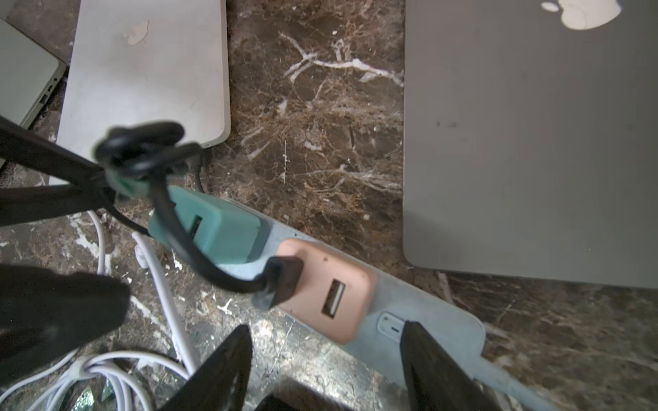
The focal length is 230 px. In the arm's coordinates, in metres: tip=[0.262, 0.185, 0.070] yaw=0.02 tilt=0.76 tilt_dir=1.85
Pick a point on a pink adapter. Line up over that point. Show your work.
Pink adapter: at (331, 285)
Going straight down, the gripper lands at: (329, 335)
Error right in the image ≈ 0.004 m
Error up in the image ≈ 0.019 m
Image right, in the arm's axes = (cos(yaw), sin(yaw)) = (cos(0.02), sin(0.02)) = (1.000, 0.020)
Image up, in the arm's axes = (-sin(yaw), cos(yaw)) = (-0.020, 1.000)
Move = error right × image right + error up × image up = 0.004 × (1.000, 0.020) + 0.019 × (-0.020, 1.000) = (0.004, 0.019) m
Goal = tip + move = (0.262, 0.185) + (0.004, 0.019) = (0.266, 0.204) m
Length of the move = √(0.004² + 0.019²) = 0.019 m
Already lined up (within 0.02 m)? 0.019 < 0.02, so yes
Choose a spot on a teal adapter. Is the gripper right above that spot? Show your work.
Teal adapter: at (216, 231)
Going straight down, the gripper lands at: (329, 335)
Error right in the image ≈ -0.049 m
Error up in the image ≈ 0.040 m
Image right, in the arm's axes = (cos(yaw), sin(yaw)) = (cos(0.02), sin(0.02)) = (1.000, 0.020)
Image up, in the arm's axes = (-sin(yaw), cos(yaw)) = (-0.020, 1.000)
Move = error right × image right + error up × image up = -0.049 × (1.000, 0.020) + 0.040 × (-0.020, 1.000) = (-0.050, 0.039) m
Goal = tip + move = (0.262, 0.185) + (-0.050, 0.039) = (0.212, 0.224) m
Length of the move = √((-0.050)² + 0.039²) = 0.063 m
Lined up (within 0.02 m)? 0.063 ≥ 0.02, so no
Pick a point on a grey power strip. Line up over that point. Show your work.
Grey power strip: at (409, 306)
Going straight down, the gripper lands at: (329, 335)
Error right in the image ≈ 0.034 m
Error up in the image ≈ 0.007 m
Image right, in the arm's axes = (cos(yaw), sin(yaw)) = (cos(0.02), sin(0.02)) = (1.000, 0.020)
Image up, in the arm's axes = (-sin(yaw), cos(yaw)) = (-0.020, 1.000)
Move = error right × image right + error up × image up = 0.034 × (1.000, 0.020) + 0.007 × (-0.020, 1.000) = (0.034, 0.008) m
Goal = tip + move = (0.262, 0.185) + (0.034, 0.008) = (0.296, 0.193) m
Length of the move = √(0.034² + 0.008²) = 0.035 m
Already lined up (within 0.02 m)? 0.035 ≥ 0.02, so no
